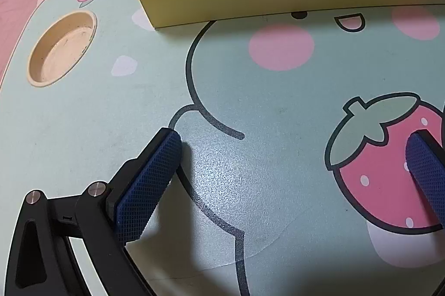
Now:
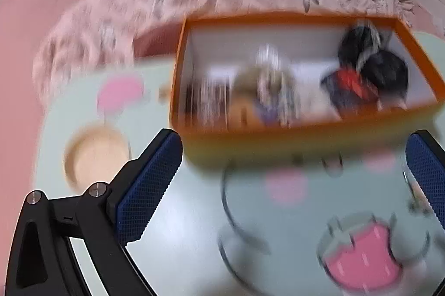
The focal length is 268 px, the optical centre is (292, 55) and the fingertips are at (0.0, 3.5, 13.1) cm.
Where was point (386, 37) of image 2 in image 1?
out of view
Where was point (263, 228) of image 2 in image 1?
[242, 108]
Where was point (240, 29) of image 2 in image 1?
out of view
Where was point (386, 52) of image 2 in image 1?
out of view
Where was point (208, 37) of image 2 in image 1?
out of view
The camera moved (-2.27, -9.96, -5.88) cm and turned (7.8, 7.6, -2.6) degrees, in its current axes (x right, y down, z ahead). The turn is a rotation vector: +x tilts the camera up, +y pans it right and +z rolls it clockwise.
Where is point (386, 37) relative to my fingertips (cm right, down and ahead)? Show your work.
Match in image 1: out of view, so can't triangulate
Depth by eye ≈ 32.8 cm
Right of the camera ≈ 12.1 cm
Down from the camera ≈ -2.3 cm
From the fingertips = (right, down, depth) - fingertips = (12.1, -2.3, 32.8) - (0.0, 3.5, 13.1) = (12.1, -5.8, 19.7) cm
Between the fingers? no
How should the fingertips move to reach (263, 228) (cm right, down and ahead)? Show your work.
Match in image 1: (242, 108)
Lens distortion: too large to triangulate
Depth by eye ≈ 18.3 cm
Right of the camera ≈ -2.4 cm
Down from the camera ≈ 14.1 cm
From the fingertips = (right, down, depth) - fingertips = (-2.4, 14.1, 18.3) - (0.0, 3.5, 13.1) = (-2.4, 10.6, 5.2) cm
Between the fingers? no
